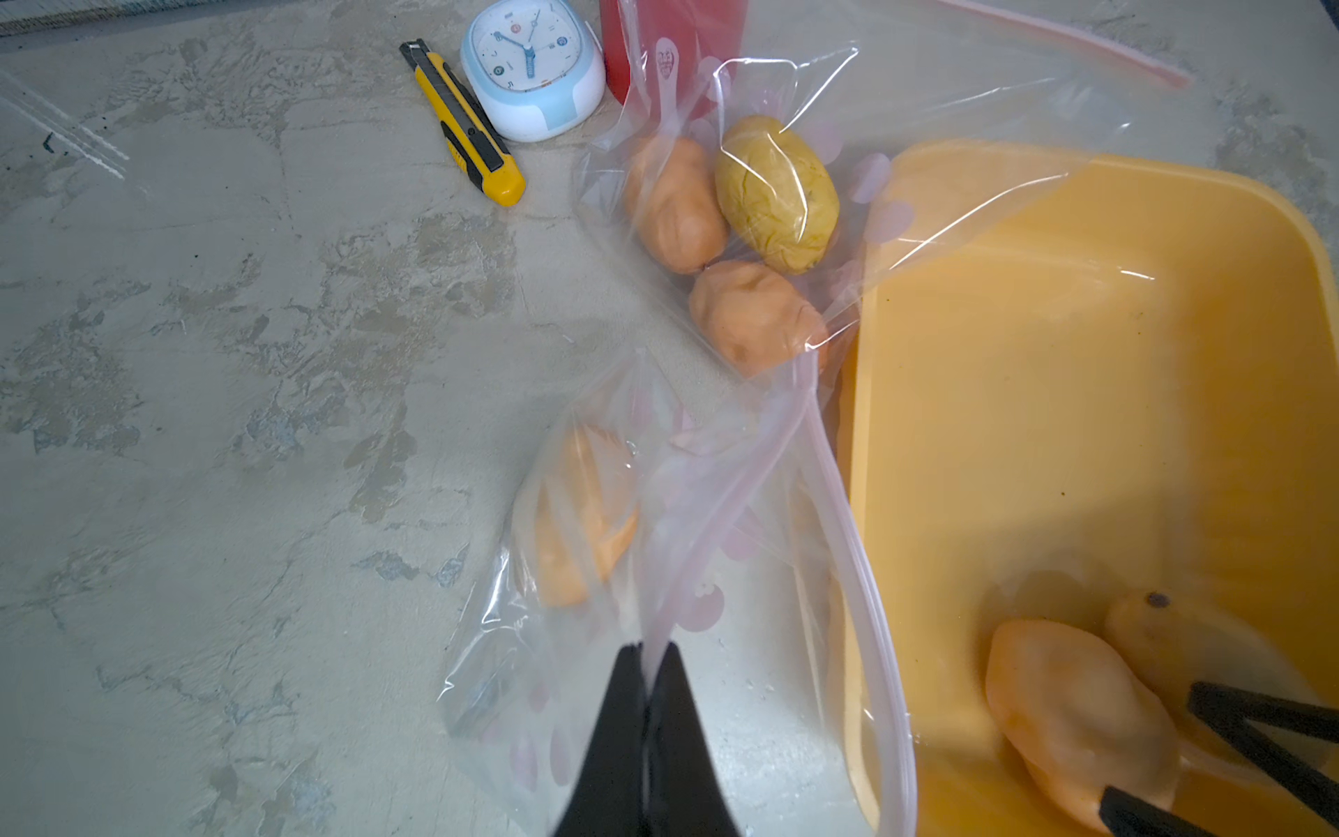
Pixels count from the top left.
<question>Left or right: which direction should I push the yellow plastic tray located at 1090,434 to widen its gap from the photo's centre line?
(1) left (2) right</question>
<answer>(2) right</answer>
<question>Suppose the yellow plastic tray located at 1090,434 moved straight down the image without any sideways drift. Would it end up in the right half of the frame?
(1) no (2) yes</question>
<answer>(2) yes</answer>
